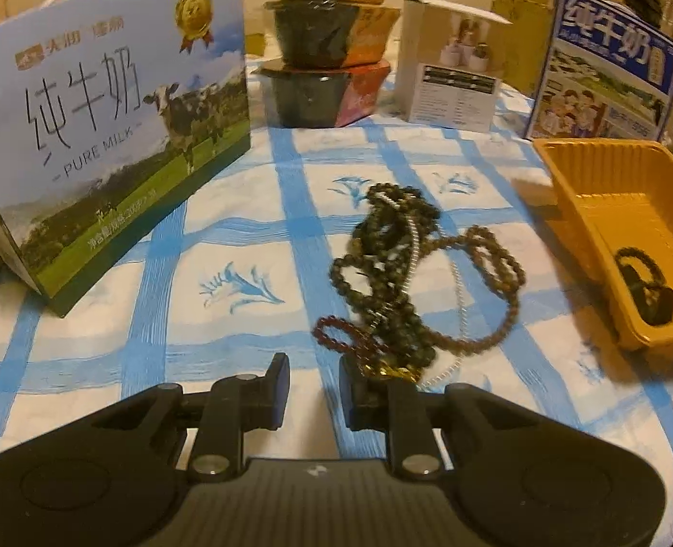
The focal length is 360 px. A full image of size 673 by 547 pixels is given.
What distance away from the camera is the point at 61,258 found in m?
0.192

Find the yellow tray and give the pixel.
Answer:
[580, 194]

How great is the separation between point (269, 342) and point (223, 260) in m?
0.083

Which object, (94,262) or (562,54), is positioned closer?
(94,262)

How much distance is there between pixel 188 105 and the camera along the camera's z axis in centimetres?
26.4

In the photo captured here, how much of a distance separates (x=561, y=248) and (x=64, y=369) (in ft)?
1.379

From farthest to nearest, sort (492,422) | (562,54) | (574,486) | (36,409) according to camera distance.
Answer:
1. (562,54)
2. (36,409)
3. (492,422)
4. (574,486)

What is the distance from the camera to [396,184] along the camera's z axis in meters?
0.349

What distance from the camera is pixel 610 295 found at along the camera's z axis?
0.226 m

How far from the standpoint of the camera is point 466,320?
23.1cm

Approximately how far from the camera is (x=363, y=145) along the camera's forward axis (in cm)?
40.1

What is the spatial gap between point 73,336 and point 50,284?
40 mm

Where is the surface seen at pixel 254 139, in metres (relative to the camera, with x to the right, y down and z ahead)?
(-0.097, -0.161, 0.402)

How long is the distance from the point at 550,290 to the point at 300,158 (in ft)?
0.911

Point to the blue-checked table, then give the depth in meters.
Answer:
[211, 306], 0.222 meters

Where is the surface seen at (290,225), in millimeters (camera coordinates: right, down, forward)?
(-38, -39, 288)

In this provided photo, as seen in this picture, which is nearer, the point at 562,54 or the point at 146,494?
the point at 146,494

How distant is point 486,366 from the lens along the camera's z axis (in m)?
0.205

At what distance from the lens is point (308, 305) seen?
0.757 ft
